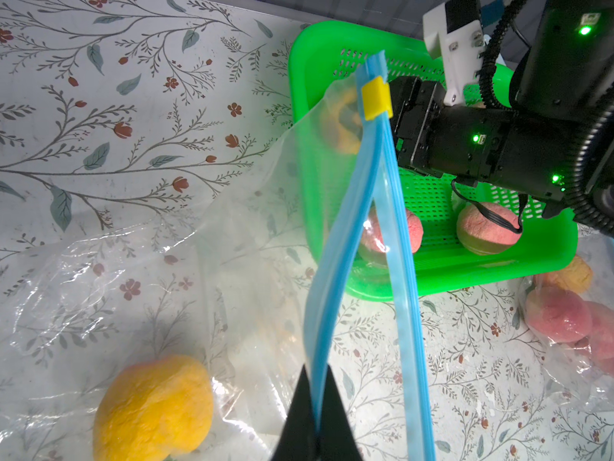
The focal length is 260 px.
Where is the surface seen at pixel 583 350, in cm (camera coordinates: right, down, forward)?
(40.1, 16.4, 35.4)

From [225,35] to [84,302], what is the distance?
320 millimetres

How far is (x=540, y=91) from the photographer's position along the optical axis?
6.03 inches

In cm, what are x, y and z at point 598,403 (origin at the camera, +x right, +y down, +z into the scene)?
(48.5, 26.9, 40.4)

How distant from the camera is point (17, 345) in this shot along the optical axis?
217 mm

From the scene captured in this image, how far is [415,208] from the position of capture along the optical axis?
0.363m

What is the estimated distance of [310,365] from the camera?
8.1 centimetres

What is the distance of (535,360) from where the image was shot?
38.3 centimetres

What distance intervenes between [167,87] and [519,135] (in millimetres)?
340

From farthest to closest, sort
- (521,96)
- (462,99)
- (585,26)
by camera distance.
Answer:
(462,99)
(521,96)
(585,26)

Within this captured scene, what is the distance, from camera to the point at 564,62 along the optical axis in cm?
13.9

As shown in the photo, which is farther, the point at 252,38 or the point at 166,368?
the point at 252,38

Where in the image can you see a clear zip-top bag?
(141, 279)

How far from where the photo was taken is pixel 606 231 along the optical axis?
14.8 cm

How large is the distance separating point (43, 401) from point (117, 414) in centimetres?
8.9

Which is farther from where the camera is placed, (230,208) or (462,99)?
(230,208)

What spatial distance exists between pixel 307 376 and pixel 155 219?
241 millimetres

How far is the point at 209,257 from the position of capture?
27.3 cm
